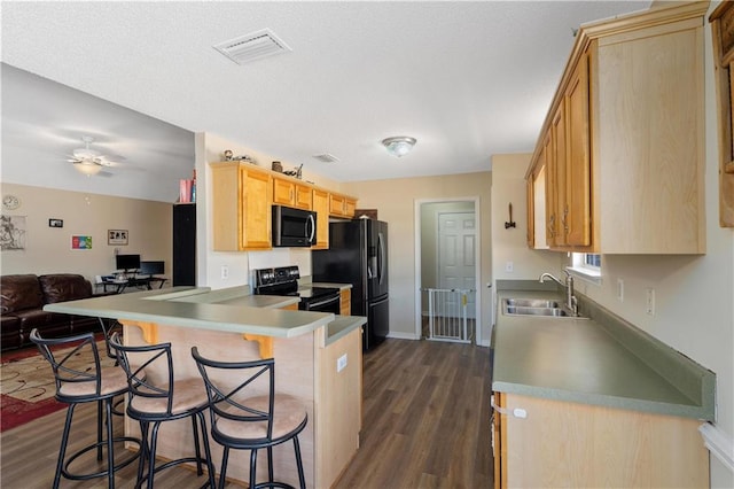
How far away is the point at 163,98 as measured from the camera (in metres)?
2.34

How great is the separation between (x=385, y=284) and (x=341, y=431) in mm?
3177

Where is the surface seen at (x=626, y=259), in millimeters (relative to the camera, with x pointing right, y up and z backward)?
(1368, -82, -1791)

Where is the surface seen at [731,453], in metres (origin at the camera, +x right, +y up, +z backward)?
(1.04, -0.60, -0.97)

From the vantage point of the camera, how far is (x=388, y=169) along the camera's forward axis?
4.65m

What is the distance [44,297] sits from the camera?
543 centimetres

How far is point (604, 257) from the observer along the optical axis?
214 cm

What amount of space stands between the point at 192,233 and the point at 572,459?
3.28 meters

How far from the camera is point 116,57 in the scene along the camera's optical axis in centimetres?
183

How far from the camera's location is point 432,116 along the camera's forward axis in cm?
272

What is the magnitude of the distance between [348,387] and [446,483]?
0.80 m

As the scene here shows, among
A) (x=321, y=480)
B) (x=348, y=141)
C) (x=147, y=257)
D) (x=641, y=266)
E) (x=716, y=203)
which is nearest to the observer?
(x=716, y=203)

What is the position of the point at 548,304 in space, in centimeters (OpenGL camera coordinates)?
(170, -56, -317)

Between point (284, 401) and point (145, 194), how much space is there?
7166 mm

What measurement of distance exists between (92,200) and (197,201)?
16.2 feet

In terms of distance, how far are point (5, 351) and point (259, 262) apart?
12.9 ft

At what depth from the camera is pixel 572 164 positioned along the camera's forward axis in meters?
1.44

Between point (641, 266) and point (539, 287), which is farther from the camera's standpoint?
point (539, 287)

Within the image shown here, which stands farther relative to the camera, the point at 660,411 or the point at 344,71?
the point at 344,71

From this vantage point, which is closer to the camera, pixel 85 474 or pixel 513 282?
pixel 85 474

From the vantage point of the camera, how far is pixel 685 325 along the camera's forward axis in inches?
48.6

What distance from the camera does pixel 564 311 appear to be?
2.82 m

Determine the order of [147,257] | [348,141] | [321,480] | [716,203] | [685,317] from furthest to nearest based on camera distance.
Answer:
[147,257], [348,141], [321,480], [685,317], [716,203]
